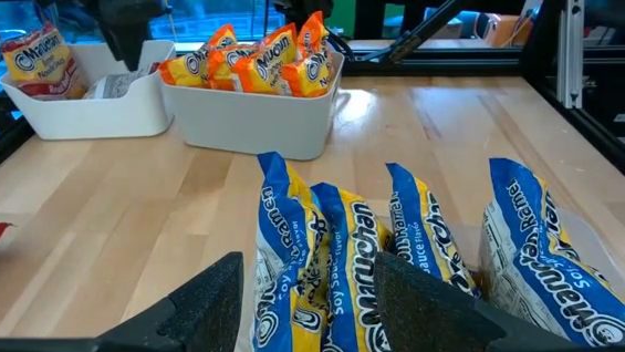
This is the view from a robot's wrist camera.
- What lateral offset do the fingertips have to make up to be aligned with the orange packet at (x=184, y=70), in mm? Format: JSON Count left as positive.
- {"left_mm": 111}
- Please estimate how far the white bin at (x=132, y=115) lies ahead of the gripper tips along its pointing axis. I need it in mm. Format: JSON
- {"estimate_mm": 349}
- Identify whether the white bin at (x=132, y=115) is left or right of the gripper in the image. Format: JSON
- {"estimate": "left"}
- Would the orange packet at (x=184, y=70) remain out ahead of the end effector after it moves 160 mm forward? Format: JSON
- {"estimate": true}
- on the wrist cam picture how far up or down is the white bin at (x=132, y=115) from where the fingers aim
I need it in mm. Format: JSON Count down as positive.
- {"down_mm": -6}
